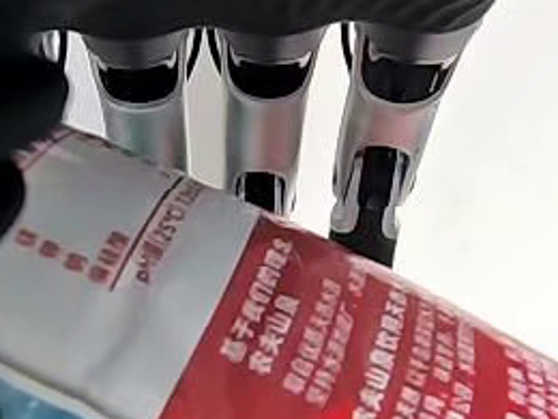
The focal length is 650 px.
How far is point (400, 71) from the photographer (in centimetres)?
12.3

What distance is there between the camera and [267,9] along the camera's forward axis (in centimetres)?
8.2

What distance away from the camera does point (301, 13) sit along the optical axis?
0.084 meters

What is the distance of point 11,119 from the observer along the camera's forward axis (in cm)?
5.3

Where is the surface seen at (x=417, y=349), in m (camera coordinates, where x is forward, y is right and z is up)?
(0.096, 0.020, -0.020)

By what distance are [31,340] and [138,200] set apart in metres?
0.026

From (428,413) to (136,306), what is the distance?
0.043 meters

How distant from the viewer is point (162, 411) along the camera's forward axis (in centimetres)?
8.1

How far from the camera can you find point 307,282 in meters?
0.097

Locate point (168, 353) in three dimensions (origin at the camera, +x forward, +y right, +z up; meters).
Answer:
(0.085, -0.015, -0.019)

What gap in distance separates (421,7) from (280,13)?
0.71 inches

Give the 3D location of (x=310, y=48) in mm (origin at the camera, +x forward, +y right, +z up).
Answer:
(115, 5, 28)

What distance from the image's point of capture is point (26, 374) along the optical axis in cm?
8.1

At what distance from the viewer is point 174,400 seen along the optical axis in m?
0.082

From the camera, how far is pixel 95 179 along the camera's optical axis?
98 millimetres
